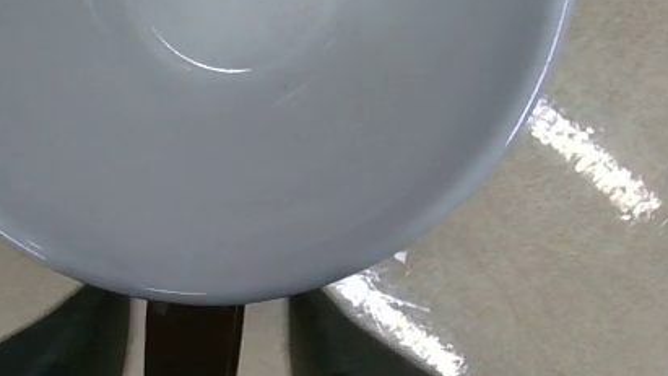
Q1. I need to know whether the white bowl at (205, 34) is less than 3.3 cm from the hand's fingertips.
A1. no

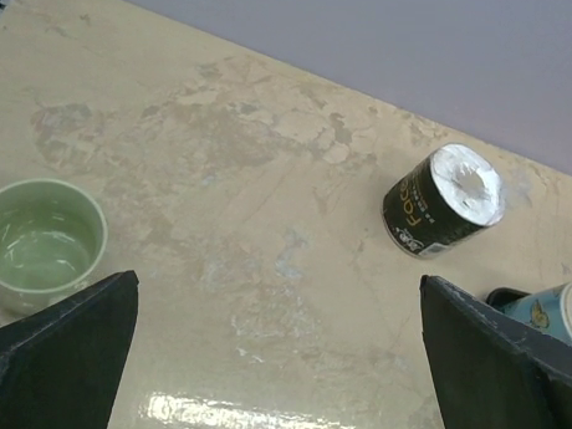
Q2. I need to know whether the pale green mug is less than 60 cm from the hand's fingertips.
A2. yes

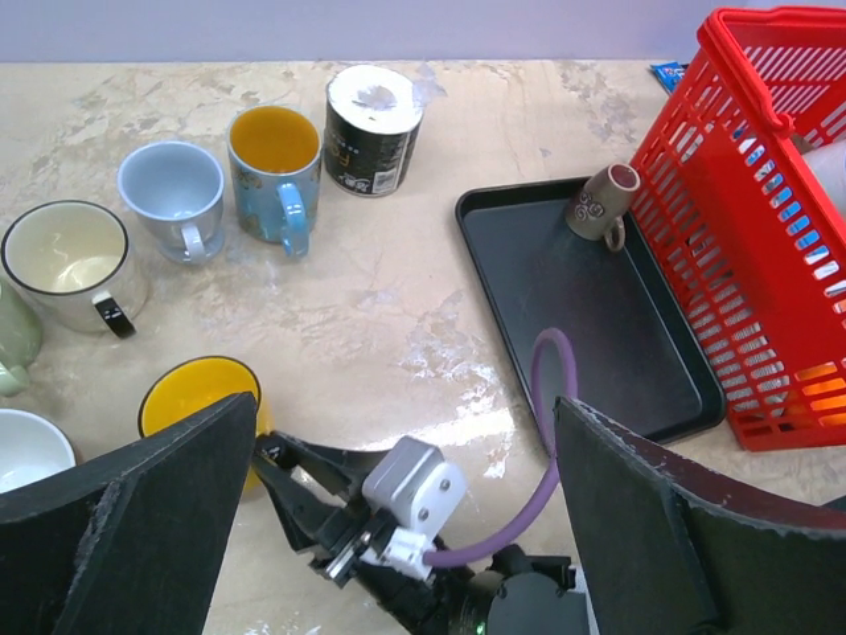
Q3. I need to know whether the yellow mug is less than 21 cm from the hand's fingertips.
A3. no

